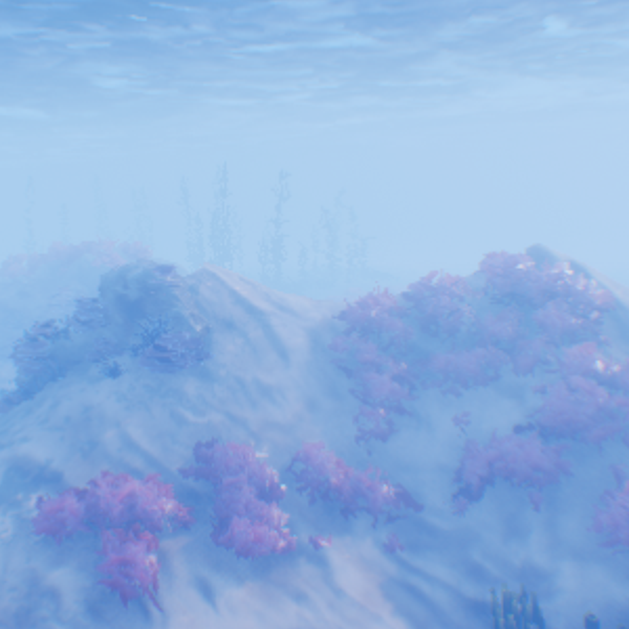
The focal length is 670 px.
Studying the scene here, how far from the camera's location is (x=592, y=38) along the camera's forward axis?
30879mm

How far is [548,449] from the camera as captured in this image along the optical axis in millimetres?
14352

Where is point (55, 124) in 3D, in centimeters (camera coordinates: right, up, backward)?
(-2077, 1518, -5023)

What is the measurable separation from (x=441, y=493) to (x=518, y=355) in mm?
3743

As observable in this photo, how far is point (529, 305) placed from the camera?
58.6ft

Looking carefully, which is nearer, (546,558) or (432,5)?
(546,558)

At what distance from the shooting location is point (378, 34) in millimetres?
27138

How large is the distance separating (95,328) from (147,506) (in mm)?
6859

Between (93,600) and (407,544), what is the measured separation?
616cm

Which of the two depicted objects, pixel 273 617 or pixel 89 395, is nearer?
pixel 273 617

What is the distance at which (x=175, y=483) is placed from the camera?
13.4 m

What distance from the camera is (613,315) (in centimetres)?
1820

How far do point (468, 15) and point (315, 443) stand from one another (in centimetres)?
1845

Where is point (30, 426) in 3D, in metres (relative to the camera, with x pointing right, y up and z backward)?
(-6.47, -2.52, -14.56)

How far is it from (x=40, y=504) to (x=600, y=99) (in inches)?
2109

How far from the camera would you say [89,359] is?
1670 cm

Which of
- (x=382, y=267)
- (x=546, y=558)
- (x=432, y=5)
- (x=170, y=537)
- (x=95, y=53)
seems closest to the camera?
(x=170, y=537)

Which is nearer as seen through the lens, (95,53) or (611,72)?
(95,53)

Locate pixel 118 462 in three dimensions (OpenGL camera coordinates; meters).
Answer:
(-4.12, -3.03, -13.64)

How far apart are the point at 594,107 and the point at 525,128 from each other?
18.4 m

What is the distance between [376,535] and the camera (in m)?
13.6

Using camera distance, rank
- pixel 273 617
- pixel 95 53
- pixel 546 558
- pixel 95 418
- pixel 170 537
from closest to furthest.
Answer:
pixel 273 617 → pixel 170 537 → pixel 546 558 → pixel 95 418 → pixel 95 53

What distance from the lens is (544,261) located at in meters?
18.7
